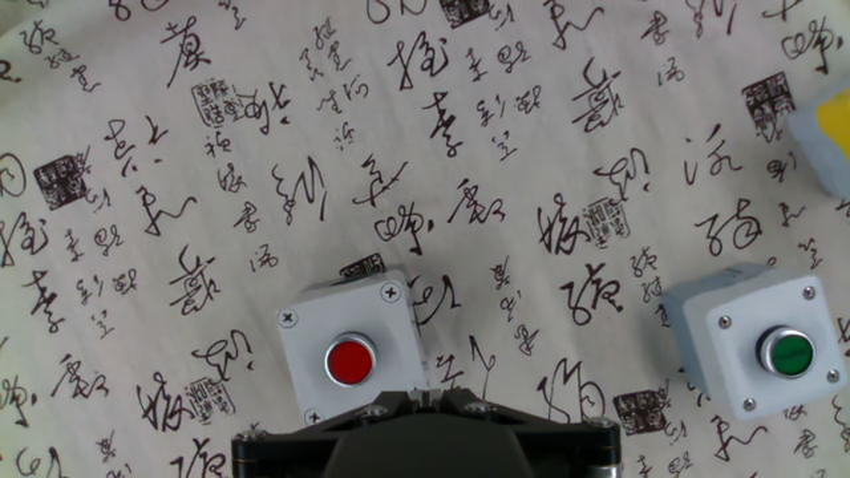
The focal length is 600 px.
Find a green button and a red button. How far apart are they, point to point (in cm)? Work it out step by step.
Green button: at (792, 353), depth ~ 34.1 cm
Red button: at (349, 363), depth ~ 32.6 cm
Offset across the image ~ 24.9 cm
Depth offset = 34.1 - 32.6 = 1.5 cm
Distance = sqrt(offset across the image**2 + depth offset**2) = sqrt(24.9**2 + 1.5**2) = 24.9 cm
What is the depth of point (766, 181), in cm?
41.1
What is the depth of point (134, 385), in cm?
42.2
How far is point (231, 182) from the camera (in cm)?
40.9
